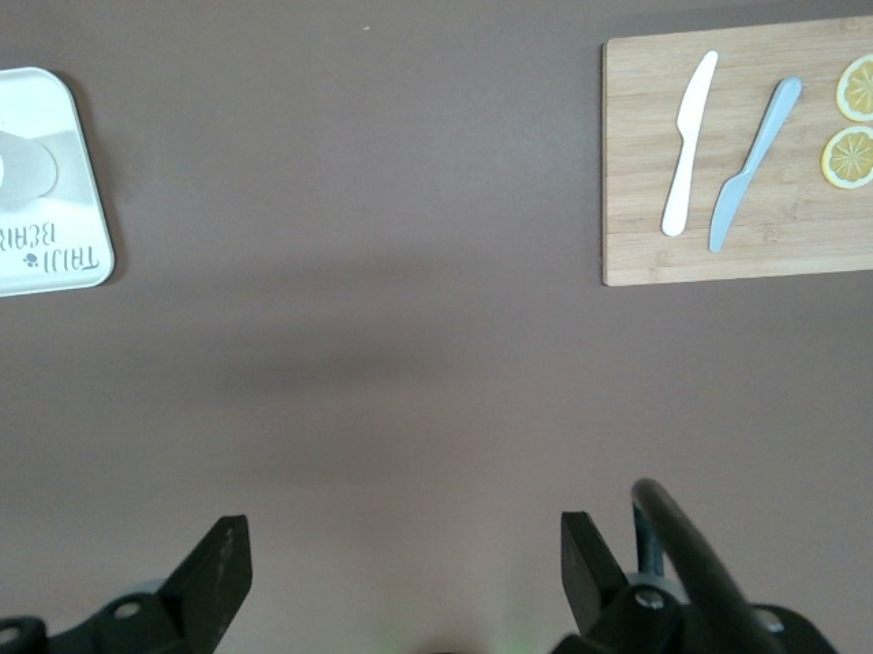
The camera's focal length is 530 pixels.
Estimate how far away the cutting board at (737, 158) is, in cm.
51.1
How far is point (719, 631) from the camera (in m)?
0.087
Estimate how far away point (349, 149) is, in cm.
53.7
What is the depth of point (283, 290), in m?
0.574
